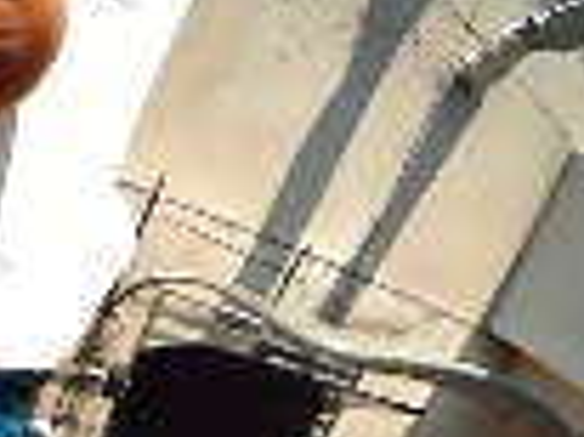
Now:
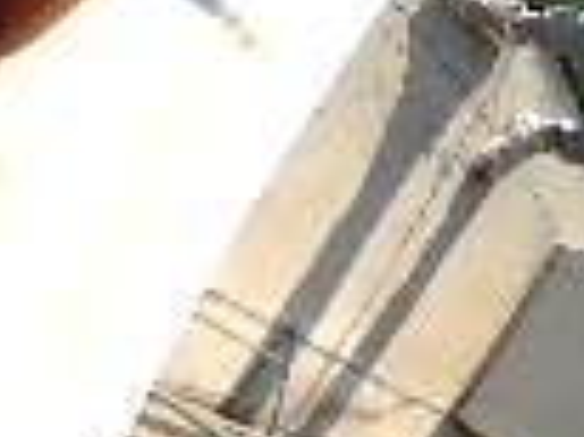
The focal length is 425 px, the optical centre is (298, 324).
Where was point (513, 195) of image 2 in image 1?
[510, 105]
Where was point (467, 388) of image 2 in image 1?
[494, 300]
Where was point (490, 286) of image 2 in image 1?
[503, 196]
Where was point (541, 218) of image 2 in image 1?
[550, 130]
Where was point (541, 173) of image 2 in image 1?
[539, 82]
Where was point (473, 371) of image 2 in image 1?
[497, 283]
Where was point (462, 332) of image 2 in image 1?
[479, 243]
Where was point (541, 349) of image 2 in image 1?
[562, 254]
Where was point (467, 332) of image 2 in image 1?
[485, 242]
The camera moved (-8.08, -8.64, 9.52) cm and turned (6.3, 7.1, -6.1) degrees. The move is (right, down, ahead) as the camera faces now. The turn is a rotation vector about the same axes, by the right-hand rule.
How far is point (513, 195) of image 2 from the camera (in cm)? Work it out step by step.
In image 1: (510, 105)
Lens distortion: too large to triangulate
Depth ≈ 122.8 cm
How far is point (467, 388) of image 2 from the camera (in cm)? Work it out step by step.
In image 1: (494, 300)
Lens distortion: too large to triangulate
Depth ≈ 149.3 cm
